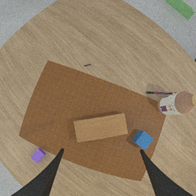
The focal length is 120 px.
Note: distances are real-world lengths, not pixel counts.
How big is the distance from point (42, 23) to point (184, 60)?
1.984ft

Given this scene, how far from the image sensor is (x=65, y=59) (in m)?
0.39

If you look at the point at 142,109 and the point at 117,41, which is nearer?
the point at 142,109

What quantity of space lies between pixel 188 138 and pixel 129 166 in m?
0.25

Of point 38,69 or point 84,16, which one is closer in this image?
point 38,69

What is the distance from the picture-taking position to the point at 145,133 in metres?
0.32

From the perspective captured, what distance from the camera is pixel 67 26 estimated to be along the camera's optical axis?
41.2cm

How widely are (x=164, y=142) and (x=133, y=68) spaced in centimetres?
27.3

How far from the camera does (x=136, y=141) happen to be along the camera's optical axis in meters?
0.32

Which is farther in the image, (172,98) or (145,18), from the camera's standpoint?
(145,18)

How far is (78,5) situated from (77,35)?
0.568 ft

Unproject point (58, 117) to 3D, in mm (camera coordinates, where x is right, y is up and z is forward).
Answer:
(-121, -60, 363)

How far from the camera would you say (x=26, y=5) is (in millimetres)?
1533

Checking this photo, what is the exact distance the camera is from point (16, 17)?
1.49 metres

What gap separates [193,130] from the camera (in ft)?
1.20

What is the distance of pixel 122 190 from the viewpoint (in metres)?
0.33

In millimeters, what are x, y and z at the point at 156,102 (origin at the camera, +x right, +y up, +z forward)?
(190, -16, 377)
